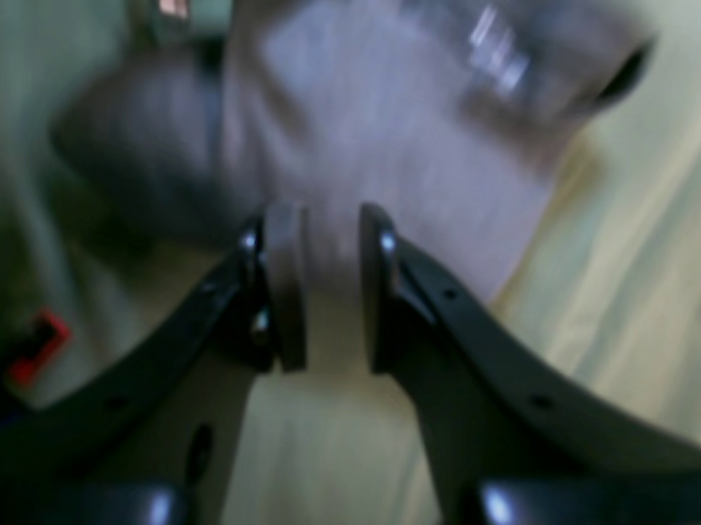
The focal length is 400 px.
Tell me the distance between the camera and the spot at pixel x=560, y=346.
(A) 0.225 m
(B) 0.136 m
(C) 0.050 m
(D) 0.082 m
(A)
Compute the depth of the spot at pixel x=574, y=71 in camera coordinates.
(A) 0.338 m
(B) 0.181 m
(C) 0.097 m
(D) 0.630 m
(B)
Looking at this photo, what's the depth of the spot at pixel x=638, y=162?
(A) 0.251 m
(B) 0.680 m
(C) 0.413 m
(A)
Depth reading at the spot at pixel x=286, y=483?
(A) 0.195 m
(B) 0.091 m
(A)
Has the spot at pixel x=0, y=43 got more than 0.5 m of space between it and the camera?
(A) Yes
(B) No
(B)
Measure the spot at pixel x=638, y=162 to the spot at pixel x=629, y=109, straight line.
(A) 0.086 m
(B) 0.035 m
(C) 0.055 m
(B)
